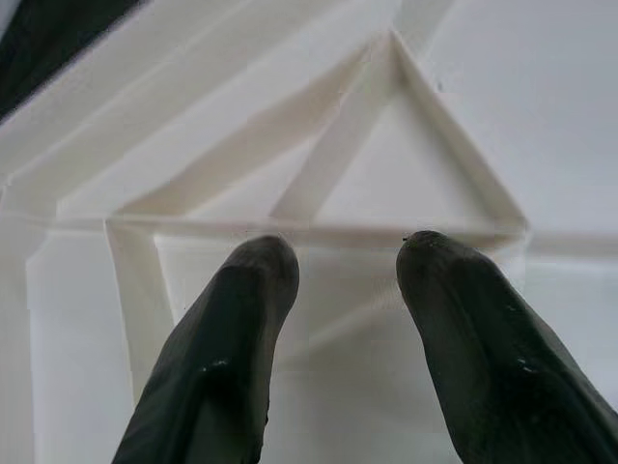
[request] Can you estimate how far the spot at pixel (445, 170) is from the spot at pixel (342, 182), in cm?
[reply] 3.9 centimeters.
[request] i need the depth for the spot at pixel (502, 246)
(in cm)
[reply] 12.1 centimeters.
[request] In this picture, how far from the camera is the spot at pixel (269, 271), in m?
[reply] 0.079 meters.
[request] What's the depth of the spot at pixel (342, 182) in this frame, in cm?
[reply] 15.3 centimeters.
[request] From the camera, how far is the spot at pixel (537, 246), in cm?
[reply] 11.6 centimeters.
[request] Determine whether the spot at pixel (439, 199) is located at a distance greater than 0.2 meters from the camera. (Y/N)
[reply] N.
